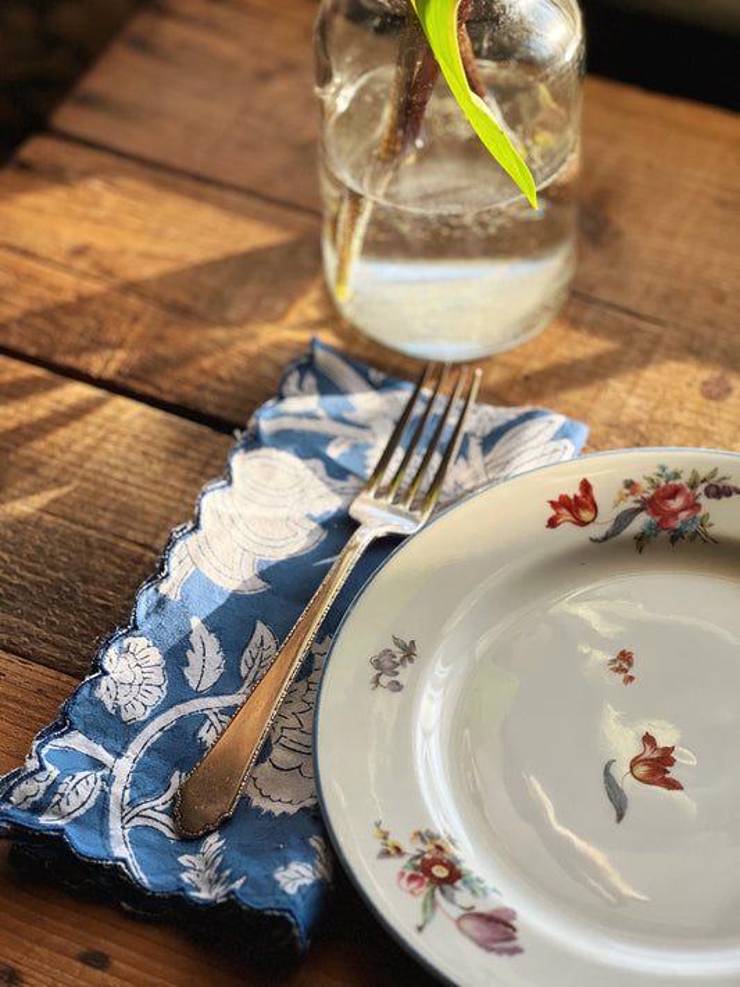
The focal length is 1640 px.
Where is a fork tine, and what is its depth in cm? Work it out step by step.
Location: (451, 442)
Edges: (425, 517), (478, 367)
Span in pixels = sqrt((478 - 425)**2 + (517 - 367)**2) = 159 px
Actual span ~ 5.0 cm
Depth = focal length * actual span / span in pixels = 1640 * 5.0 / 159 = 51.6 cm
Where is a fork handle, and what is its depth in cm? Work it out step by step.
Location: (261, 708)
Edges: (186, 836), (367, 528)
Span in pixels = sqrt((367 - 186)**2 + (836 - 528)**2) = 357 px
Actual span ~ 10.1 cm
Depth = focal length * actual span / span in pixels = 1640 * 10.1 / 357 = 46.4 cm
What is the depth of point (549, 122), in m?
0.56
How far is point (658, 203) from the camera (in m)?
0.62
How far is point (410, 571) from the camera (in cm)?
48.4
